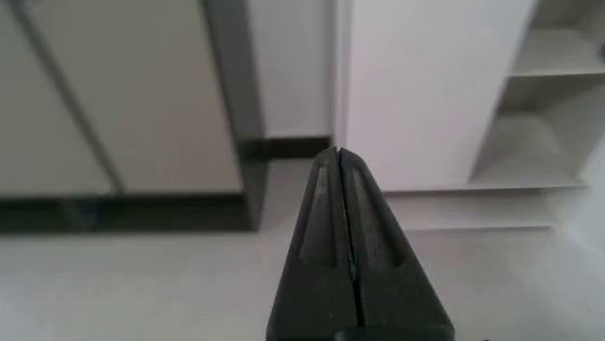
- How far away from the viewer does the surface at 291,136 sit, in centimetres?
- 83.8 centimetres
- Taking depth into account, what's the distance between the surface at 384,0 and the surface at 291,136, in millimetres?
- 461 millimetres
